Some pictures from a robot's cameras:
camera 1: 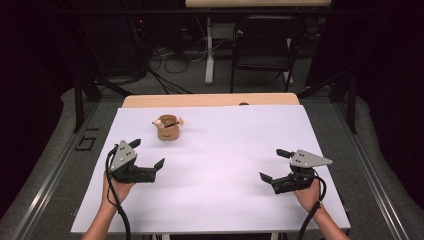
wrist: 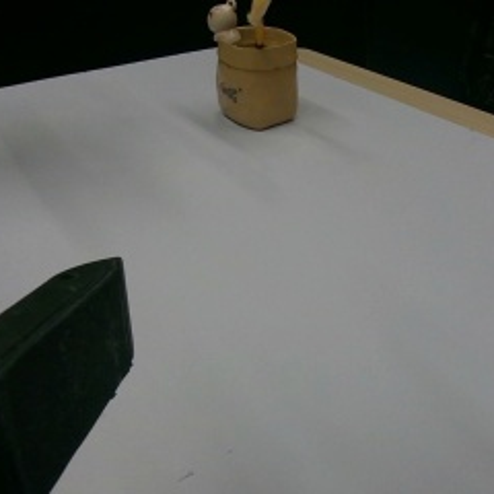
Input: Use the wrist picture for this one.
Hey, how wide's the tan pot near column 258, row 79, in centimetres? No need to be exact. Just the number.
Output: 7
